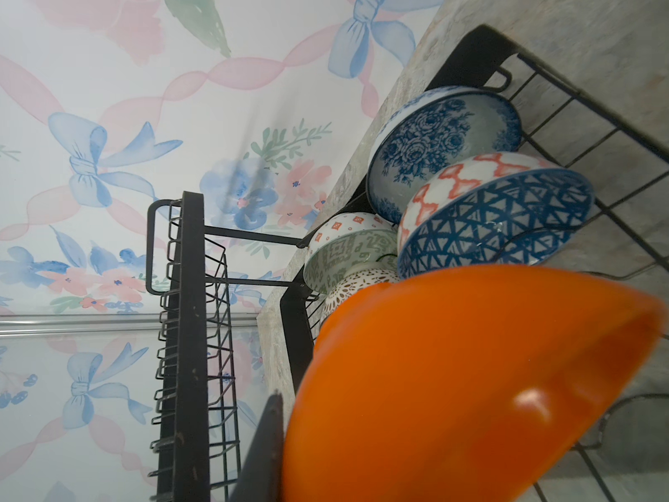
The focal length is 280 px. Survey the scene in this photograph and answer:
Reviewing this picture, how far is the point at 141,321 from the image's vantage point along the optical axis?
2.040ft

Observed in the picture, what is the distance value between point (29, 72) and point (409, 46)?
445 millimetres

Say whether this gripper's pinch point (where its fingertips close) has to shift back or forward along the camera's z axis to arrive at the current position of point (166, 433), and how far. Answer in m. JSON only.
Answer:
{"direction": "forward", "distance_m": 0.055}

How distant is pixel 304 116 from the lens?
403mm

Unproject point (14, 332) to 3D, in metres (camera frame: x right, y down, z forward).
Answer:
(-0.662, 0.159, 0.490)

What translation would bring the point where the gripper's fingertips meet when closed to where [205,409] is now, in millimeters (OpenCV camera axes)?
(-60, 35, 60)

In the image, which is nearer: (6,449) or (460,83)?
(460,83)

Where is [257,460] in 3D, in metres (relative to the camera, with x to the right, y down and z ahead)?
(-0.017, 0.043, 0.060)

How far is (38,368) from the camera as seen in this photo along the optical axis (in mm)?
491

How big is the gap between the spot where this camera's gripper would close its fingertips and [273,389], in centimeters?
61.4

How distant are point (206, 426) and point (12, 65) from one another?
402mm

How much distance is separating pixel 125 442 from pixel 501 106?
756 millimetres

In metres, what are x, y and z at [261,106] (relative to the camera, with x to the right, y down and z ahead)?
(-0.102, -0.185, 0.373)

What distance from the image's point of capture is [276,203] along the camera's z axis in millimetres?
508

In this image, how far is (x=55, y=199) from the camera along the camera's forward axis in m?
0.366

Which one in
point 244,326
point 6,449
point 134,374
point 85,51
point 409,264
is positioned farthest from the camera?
point 244,326

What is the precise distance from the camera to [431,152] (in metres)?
0.289

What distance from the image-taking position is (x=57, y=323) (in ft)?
1.738

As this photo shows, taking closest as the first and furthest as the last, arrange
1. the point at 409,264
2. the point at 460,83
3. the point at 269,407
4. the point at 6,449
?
the point at 269,407 → the point at 409,264 → the point at 460,83 → the point at 6,449

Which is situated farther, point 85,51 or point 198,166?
point 198,166

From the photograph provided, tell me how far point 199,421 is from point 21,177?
0.440 m

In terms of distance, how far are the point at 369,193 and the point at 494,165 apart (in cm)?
10.0

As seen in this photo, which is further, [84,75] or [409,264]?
[84,75]

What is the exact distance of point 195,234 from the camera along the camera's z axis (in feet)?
0.721

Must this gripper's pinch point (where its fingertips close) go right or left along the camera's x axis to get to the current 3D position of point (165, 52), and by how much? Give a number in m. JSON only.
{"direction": "left", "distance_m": 0.177}

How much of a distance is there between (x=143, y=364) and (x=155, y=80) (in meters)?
0.575

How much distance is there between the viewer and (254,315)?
2.549ft
